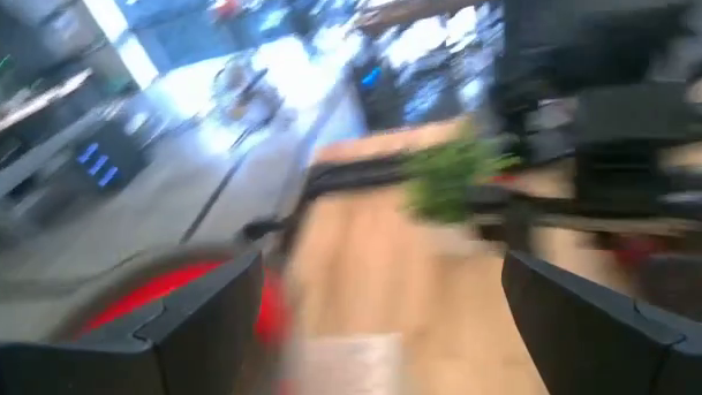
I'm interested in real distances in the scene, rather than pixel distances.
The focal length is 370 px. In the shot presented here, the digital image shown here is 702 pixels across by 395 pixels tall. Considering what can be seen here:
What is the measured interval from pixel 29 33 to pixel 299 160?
259.3 centimetres

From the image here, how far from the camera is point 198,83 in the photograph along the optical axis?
3924 millimetres

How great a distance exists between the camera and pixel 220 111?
316.8 cm

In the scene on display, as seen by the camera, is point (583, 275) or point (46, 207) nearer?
point (583, 275)

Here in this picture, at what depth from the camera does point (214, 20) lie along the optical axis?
12.112 feet

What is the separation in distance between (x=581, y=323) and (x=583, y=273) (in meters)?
0.401

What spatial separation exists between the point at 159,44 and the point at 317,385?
4426mm

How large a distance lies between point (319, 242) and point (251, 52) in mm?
3723

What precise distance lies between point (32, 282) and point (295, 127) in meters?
2.063

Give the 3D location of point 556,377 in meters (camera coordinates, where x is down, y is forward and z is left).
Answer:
(0.041, 0.082, -0.046)

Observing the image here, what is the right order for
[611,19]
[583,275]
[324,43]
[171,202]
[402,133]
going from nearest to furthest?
[611,19]
[583,275]
[402,133]
[171,202]
[324,43]

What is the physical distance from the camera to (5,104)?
2.827 metres

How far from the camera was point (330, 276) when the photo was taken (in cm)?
52.4

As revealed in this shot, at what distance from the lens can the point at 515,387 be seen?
0.341 meters

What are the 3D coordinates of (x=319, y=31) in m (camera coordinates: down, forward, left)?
(-1.614, 3.647, 0.304)

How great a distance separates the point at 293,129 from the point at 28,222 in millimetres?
2211

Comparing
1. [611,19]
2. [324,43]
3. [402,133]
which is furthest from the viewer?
[324,43]

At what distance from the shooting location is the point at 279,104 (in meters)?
3.140

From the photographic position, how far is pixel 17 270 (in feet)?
8.439

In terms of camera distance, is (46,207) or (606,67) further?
(46,207)

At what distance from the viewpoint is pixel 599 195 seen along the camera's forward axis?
9.25 inches

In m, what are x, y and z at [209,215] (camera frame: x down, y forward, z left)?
(0.119, 2.398, 0.909)
